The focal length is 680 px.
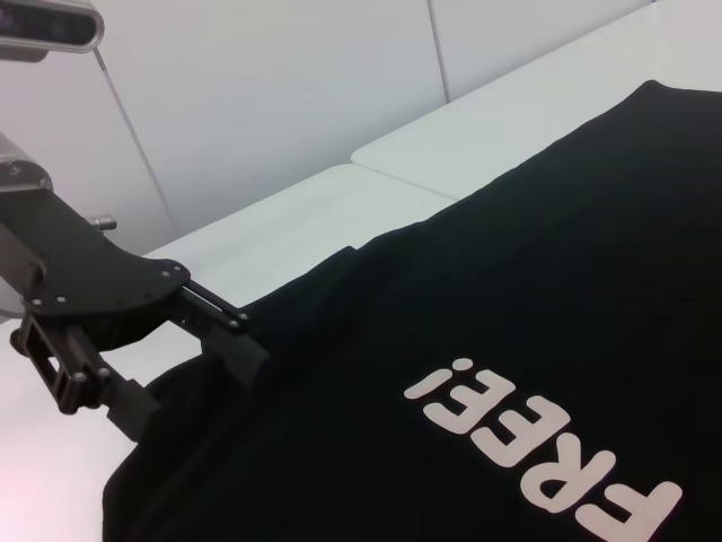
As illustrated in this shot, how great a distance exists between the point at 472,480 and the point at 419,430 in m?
0.05

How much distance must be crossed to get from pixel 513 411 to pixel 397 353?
9.7cm

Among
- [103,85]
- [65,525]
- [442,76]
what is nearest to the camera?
[65,525]

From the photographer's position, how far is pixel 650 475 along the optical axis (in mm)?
340

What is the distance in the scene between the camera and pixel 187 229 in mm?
778

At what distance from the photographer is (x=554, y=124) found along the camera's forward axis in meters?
0.74

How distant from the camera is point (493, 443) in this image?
38.4cm

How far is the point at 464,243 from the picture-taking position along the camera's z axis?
0.58 m

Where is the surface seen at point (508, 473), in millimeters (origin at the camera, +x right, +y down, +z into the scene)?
(74, 106, 363)

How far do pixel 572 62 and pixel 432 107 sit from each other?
0.19 metres

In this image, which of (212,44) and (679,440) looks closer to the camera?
(679,440)

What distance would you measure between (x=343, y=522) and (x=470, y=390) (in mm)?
113

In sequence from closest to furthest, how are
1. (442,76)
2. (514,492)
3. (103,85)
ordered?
(514,492)
(103,85)
(442,76)

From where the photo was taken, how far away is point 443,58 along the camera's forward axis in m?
0.88

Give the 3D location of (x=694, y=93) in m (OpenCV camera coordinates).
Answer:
(0.337, -0.185, 0.712)

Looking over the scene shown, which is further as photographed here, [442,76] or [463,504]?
[442,76]

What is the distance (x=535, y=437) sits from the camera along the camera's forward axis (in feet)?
1.25

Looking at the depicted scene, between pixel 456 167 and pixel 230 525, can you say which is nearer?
pixel 230 525

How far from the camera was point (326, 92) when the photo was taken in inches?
32.01

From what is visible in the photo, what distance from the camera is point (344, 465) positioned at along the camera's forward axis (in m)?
0.40

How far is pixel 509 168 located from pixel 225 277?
0.30 metres

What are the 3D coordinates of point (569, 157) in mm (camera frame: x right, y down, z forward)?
(194, -111, 662)

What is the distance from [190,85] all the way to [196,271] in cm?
20.9
